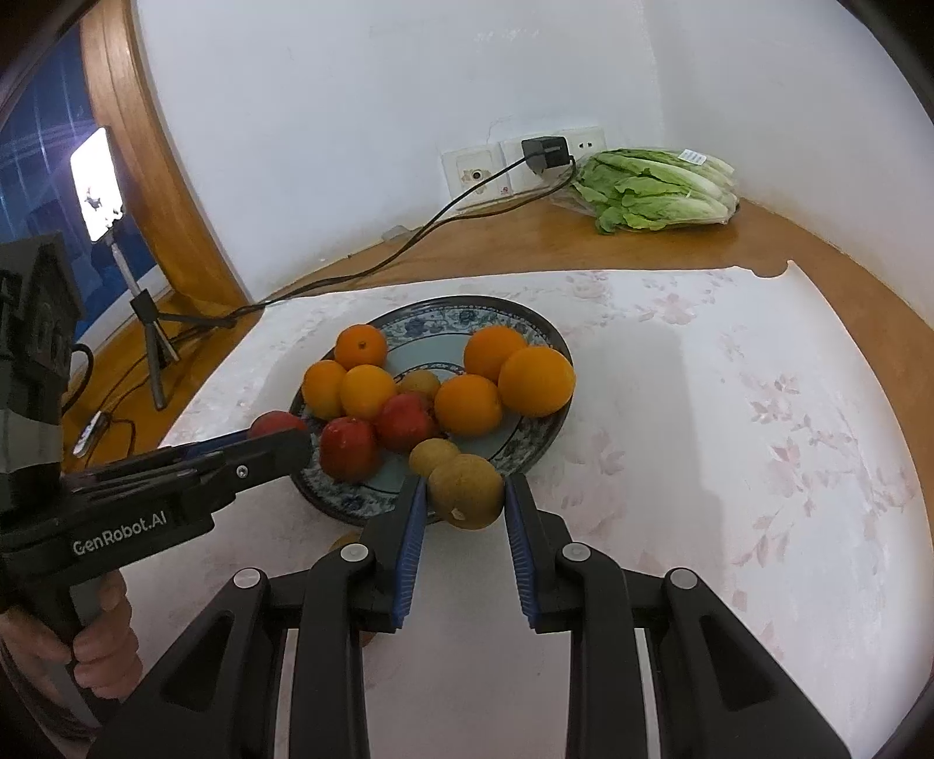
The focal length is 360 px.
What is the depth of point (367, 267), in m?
0.420
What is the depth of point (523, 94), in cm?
38.3
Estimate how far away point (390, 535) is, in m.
0.086
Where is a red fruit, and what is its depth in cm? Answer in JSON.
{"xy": [275, 421], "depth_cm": 15.4}
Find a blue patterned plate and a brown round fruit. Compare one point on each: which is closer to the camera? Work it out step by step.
Blue patterned plate: pixel (543, 333), depth ~ 21.4 cm
Brown round fruit: pixel (466, 491), depth ~ 11.4 cm
Compare the depths: 11.4 < 21.4
Closer to the camera: brown round fruit
